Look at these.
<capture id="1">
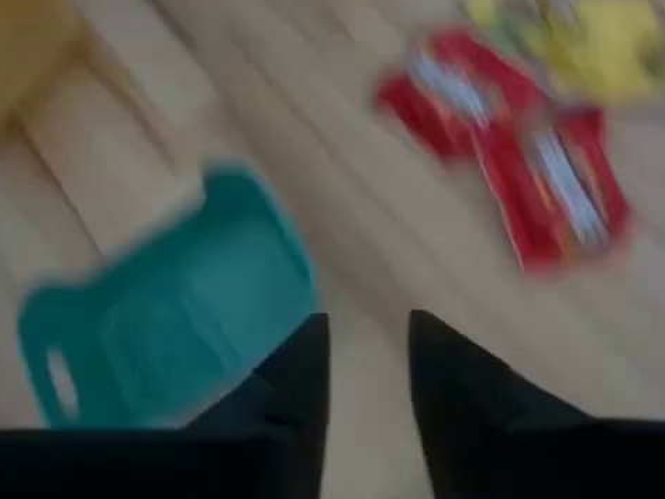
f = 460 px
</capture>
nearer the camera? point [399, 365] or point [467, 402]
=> That would be point [467, 402].
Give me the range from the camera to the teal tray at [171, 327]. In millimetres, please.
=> Close to 280 mm.
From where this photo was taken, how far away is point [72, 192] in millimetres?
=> Estimated at 326 mm.
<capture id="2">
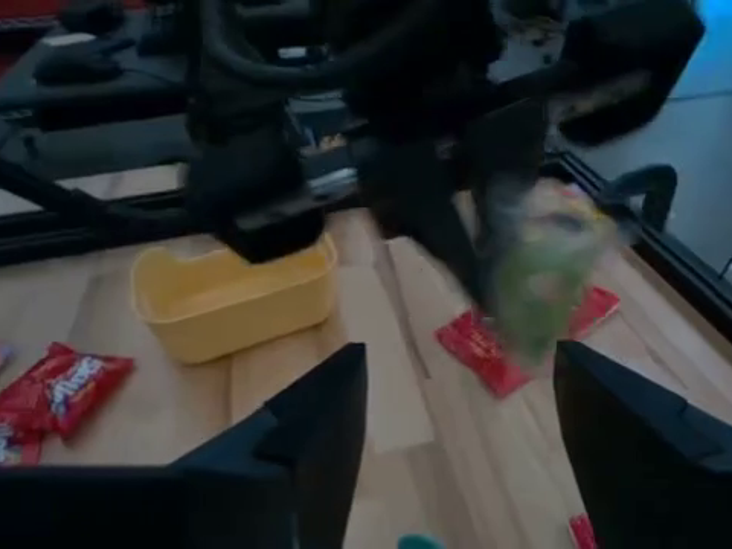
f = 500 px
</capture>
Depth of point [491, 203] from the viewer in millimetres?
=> Roughly 167 mm from the viewpoint.
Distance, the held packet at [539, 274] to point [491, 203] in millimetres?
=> 30 mm
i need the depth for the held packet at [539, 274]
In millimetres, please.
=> Somewhere near 156 mm.
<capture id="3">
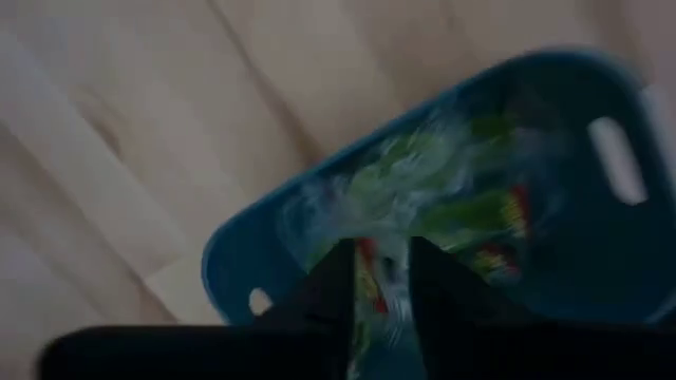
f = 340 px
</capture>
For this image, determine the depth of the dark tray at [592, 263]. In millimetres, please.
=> 134 mm from the camera.
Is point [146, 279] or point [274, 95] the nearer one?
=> The nearer one is point [274, 95].
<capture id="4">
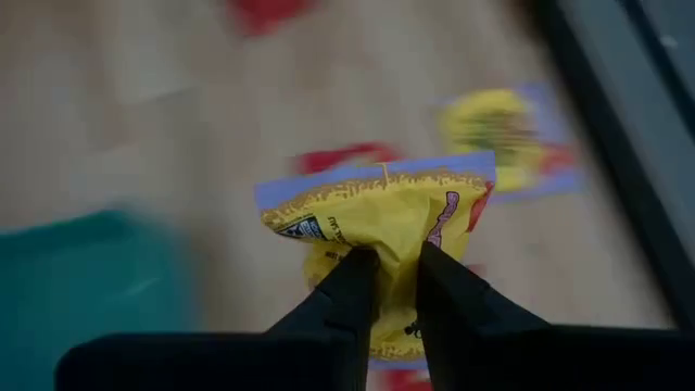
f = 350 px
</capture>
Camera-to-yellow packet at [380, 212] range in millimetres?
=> 94 mm or so.
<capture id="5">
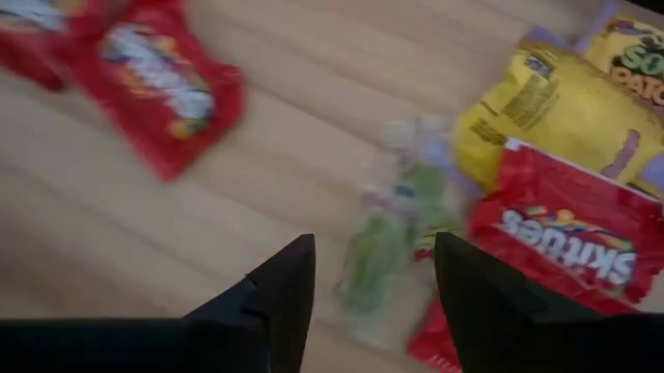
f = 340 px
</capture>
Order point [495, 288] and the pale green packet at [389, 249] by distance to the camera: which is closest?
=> Going with point [495, 288].
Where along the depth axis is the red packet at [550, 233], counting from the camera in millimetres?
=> It's roughly 144 mm from the lens.
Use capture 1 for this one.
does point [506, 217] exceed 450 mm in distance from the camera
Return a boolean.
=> false
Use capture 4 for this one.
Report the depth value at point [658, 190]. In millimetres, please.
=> It's about 218 mm away.
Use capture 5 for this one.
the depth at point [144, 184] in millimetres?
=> About 168 mm from the camera.
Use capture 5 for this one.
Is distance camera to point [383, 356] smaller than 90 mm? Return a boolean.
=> false
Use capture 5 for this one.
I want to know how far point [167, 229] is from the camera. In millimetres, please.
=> That's 165 mm.
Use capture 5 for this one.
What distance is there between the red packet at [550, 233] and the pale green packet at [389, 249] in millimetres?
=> Close to 69 mm.
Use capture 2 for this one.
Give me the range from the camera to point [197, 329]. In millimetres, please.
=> Looks like 372 mm.
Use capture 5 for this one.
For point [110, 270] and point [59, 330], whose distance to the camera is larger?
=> That would be point [110, 270].
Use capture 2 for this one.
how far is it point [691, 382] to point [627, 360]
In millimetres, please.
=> roughly 45 mm
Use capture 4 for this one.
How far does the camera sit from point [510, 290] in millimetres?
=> It's 225 mm away.
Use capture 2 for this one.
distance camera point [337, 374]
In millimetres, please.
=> Approximately 88 mm.
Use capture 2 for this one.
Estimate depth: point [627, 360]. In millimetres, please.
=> 367 mm, roughly.
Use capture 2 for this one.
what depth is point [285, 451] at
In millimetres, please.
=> I'd say 63 mm.
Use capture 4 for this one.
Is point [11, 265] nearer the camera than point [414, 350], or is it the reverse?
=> Point [414, 350] is nearer.
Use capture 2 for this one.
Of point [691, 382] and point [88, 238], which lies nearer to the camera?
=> Point [691, 382], it seems.
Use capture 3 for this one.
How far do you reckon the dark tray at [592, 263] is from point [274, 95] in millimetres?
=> Just about 152 mm.
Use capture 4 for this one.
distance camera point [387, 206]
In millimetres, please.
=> Looks like 95 mm.
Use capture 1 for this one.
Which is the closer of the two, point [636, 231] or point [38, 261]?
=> Point [636, 231] is closer to the camera.
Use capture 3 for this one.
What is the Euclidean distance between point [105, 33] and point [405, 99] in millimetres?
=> It comes to 143 mm.
